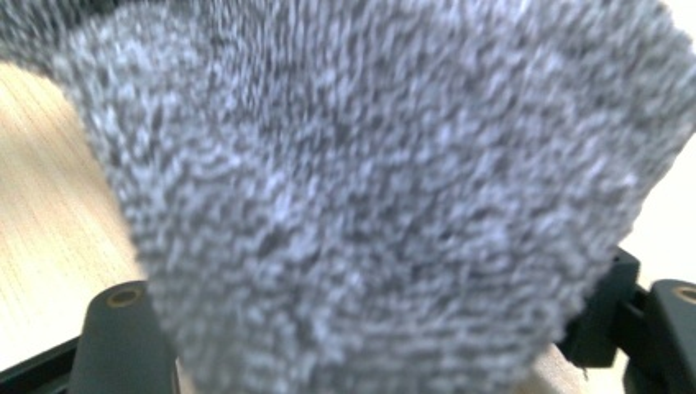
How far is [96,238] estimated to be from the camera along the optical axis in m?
0.11

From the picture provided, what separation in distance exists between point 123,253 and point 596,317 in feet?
0.40

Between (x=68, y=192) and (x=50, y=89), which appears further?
(x=50, y=89)

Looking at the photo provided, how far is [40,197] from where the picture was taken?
11.8 centimetres

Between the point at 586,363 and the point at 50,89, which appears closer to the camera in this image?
the point at 586,363

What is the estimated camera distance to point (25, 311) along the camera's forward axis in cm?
10.0

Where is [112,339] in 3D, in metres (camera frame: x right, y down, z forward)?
(-0.035, 0.021, 0.053)

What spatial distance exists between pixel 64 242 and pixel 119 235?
1.7 centimetres

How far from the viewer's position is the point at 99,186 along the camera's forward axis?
0.12m

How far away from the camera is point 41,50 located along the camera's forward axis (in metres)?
0.07

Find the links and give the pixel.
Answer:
[370,184]

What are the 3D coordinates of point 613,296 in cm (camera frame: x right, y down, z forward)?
(5.1, 1.9, 6.8)

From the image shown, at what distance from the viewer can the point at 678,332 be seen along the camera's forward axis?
56 mm

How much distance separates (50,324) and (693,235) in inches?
7.41

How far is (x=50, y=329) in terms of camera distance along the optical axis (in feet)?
0.32

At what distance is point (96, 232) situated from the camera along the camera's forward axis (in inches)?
4.40

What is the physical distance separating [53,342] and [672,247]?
0.18 metres

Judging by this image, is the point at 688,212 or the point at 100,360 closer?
the point at 100,360
